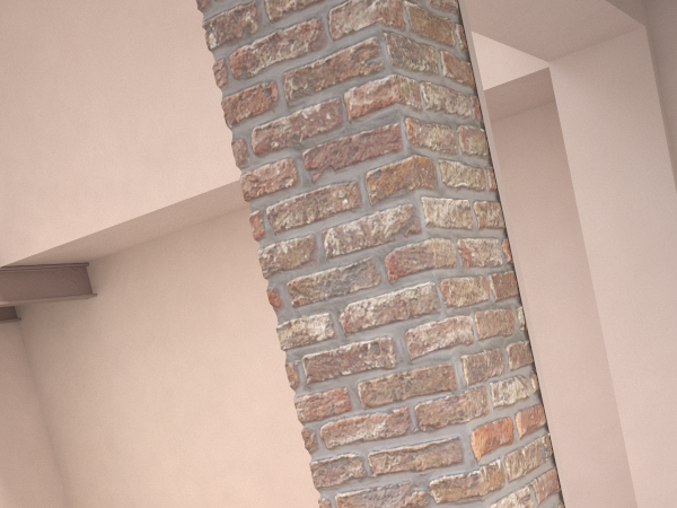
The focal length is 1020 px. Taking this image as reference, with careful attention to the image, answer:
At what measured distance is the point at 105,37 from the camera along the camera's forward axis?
17.9 feet

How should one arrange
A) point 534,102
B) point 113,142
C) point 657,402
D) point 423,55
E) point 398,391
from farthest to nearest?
point 113,142 → point 534,102 → point 657,402 → point 423,55 → point 398,391

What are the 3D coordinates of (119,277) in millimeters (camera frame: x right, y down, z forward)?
(-1328, 152, 6401)

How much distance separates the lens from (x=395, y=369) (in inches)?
81.8

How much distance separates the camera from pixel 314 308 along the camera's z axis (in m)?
2.17

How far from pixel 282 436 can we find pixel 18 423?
1.90 meters

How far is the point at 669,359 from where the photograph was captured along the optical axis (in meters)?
3.99

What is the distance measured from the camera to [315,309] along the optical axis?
2168 mm

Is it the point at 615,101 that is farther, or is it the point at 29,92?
the point at 29,92

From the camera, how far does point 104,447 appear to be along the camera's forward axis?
6.54 metres

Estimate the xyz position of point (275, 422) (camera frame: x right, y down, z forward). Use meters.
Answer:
(-0.37, 0.96, 5.86)

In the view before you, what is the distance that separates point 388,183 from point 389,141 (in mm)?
77

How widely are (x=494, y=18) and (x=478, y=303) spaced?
1583 mm

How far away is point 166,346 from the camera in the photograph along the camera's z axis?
20.5 feet

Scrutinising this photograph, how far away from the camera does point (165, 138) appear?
530cm

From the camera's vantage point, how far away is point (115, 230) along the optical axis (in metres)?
5.66

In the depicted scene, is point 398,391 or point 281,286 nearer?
point 398,391

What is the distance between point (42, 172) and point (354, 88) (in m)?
3.96

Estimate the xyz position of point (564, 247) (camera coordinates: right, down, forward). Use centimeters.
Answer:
(108, -3, 499)

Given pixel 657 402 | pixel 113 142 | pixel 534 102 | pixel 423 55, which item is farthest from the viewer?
pixel 113 142

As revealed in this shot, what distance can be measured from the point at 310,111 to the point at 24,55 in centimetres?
398

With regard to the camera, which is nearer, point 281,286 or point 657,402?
point 281,286

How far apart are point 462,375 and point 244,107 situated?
711 millimetres
